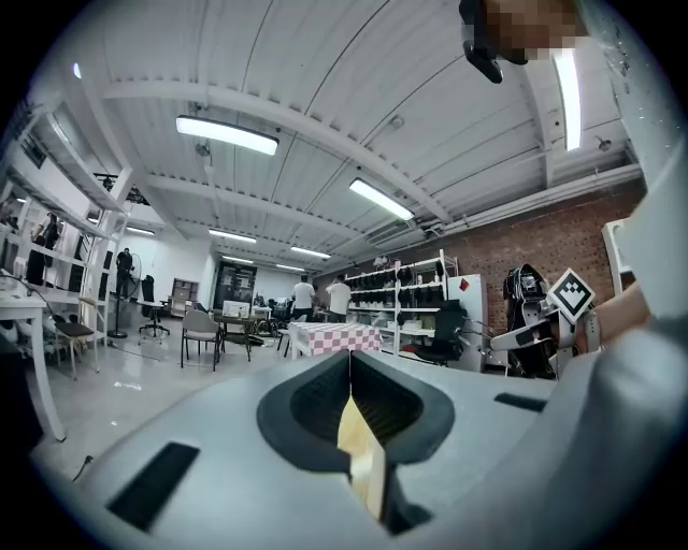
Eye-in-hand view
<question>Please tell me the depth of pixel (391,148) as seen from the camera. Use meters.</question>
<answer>about 1.719 meters</answer>
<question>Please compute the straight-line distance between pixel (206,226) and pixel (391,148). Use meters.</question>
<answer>about 4.947 meters</answer>
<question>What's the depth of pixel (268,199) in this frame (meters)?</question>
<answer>about 2.858 meters</answer>
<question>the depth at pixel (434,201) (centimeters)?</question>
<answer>about 256.0 centimeters</answer>
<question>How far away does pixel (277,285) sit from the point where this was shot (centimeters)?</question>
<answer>about 491.0 centimeters</answer>
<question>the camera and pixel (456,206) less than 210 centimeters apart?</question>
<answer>no</answer>
